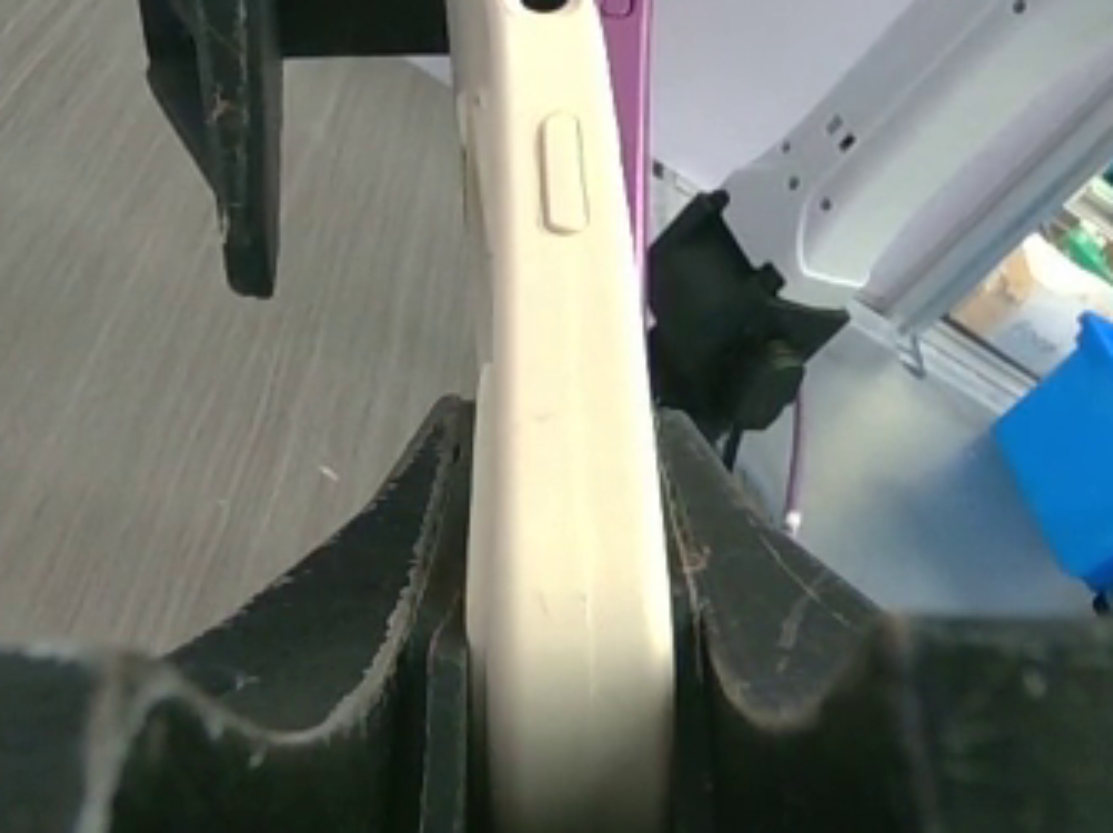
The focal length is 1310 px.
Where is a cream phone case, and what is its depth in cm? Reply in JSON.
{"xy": [571, 581], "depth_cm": 8.2}
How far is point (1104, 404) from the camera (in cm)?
85.9
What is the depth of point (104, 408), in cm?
49.2
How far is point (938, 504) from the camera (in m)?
0.820
